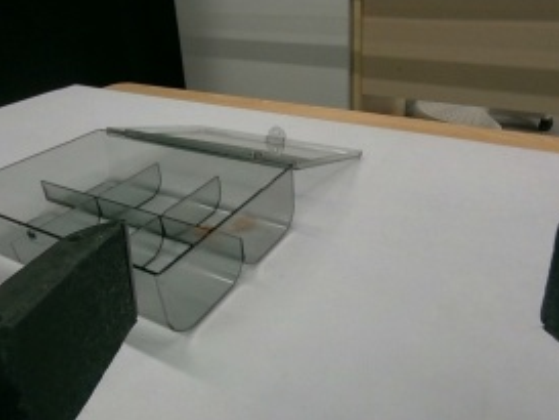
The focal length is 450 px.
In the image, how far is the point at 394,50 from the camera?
1.335 m

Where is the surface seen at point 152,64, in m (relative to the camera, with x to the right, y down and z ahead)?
(-0.426, -0.490, 1.516)

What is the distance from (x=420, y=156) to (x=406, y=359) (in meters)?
0.226

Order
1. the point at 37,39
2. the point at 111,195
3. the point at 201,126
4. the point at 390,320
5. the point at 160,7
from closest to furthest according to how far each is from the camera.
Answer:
1. the point at 390,320
2. the point at 111,195
3. the point at 201,126
4. the point at 37,39
5. the point at 160,7

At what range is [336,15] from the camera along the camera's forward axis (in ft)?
4.433

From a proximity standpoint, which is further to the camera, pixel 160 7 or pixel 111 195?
pixel 160 7

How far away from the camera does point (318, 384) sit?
0.192 metres

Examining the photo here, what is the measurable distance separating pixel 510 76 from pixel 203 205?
46.47 inches

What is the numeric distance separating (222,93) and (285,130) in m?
1.340

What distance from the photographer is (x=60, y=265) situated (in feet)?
0.245

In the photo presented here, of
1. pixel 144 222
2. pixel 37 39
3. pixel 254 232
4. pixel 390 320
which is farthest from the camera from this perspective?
pixel 37 39

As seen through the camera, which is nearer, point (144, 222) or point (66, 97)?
point (144, 222)

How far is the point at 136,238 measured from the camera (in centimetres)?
27.7

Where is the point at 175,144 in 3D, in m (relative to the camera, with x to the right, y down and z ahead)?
(-0.076, -0.048, 0.329)

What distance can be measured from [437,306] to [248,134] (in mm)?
276

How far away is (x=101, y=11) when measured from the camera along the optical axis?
50.68 inches

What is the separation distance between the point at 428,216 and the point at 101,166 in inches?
10.22

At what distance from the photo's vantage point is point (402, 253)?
0.875ft

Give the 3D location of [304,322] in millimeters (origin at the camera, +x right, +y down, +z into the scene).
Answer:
(13, 56, 223)

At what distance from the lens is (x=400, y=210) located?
31.0 cm

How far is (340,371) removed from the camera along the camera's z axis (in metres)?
0.196

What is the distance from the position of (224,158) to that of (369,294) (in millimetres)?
138

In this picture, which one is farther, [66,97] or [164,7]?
[164,7]
